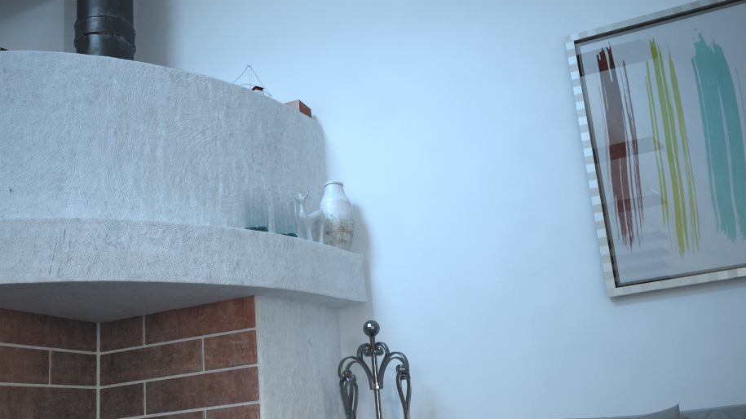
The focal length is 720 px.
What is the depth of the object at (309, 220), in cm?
316.4
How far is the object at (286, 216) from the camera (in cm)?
303.4
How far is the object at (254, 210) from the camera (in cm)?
290.5
